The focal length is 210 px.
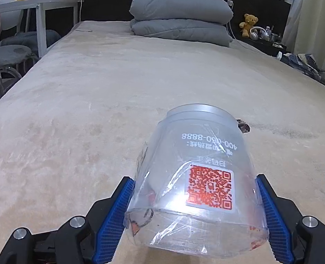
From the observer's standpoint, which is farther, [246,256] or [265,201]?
[246,256]

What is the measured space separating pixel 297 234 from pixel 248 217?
0.070 feet

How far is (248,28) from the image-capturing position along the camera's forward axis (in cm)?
183.6

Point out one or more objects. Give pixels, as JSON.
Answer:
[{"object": "clear plastic cup", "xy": [199, 183]}]

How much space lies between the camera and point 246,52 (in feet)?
4.171

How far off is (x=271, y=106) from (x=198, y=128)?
494 mm

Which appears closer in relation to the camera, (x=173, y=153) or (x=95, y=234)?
(x=95, y=234)

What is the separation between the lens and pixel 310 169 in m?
0.314

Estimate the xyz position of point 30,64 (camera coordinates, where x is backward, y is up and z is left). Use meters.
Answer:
(-1.162, 0.425, 0.878)

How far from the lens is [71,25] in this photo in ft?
5.237

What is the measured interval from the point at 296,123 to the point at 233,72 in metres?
0.349

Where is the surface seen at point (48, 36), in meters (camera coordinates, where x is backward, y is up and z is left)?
(-1.415, 0.733, 0.932)

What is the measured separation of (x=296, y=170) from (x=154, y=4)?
1261 millimetres

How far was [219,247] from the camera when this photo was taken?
0.083 metres

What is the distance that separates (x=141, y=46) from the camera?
3.069 feet

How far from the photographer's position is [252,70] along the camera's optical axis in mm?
827

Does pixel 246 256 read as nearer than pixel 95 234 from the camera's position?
No

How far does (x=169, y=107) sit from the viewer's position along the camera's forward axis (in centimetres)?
43.0
